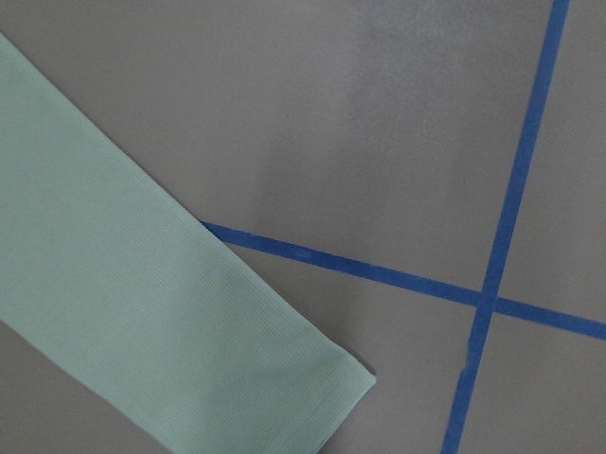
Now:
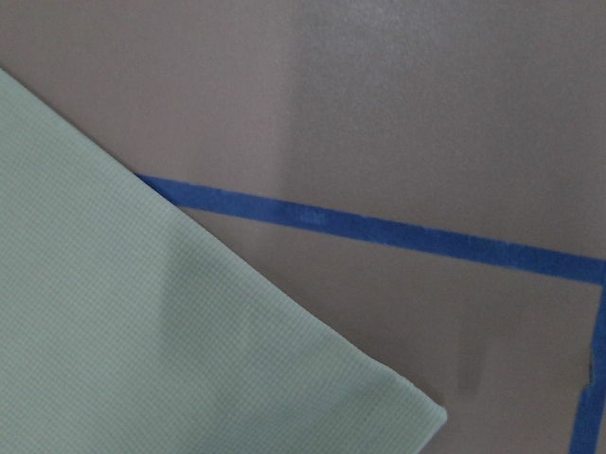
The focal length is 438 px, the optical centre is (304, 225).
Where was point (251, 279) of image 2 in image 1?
[263, 288]
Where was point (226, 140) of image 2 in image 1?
[255, 204]
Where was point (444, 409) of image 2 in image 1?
[374, 376]
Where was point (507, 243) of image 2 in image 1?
[420, 277]
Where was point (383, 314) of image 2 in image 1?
[341, 315]
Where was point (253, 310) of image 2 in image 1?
[263, 307]
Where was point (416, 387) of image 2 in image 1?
[359, 361]
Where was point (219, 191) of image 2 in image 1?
[248, 234]
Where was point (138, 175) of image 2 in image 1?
[201, 221]
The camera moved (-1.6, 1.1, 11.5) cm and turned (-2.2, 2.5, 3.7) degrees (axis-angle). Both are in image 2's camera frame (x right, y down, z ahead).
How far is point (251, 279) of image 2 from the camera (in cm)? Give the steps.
Same point in image 1: (263, 288)
Lens distortion: small
Corrected for the turn = (263, 288) rotated by (2.2, -2.5, -3.7) degrees = (248, 274)
Shift in y = 274 - 279 = -5 px, too small to triangulate
Depth ≈ 17.6 cm
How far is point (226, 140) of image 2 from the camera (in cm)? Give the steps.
Same point in image 1: (255, 204)
Lens distortion: small
Corrected for the turn = (255, 204) rotated by (2.2, -2.5, -3.7) degrees = (234, 191)
Shift in y = 191 - 140 = 51 px
Pixels from centre = 191 - 225 = -34 px
Depth = (focal length * move down - pixels from centre * move ahead) / shift = (438 * 1.1 - (-34) * 11.5) / 51 = (481.8 - (-391)) / 51 = 872.8 / 51 = 17.1 cm
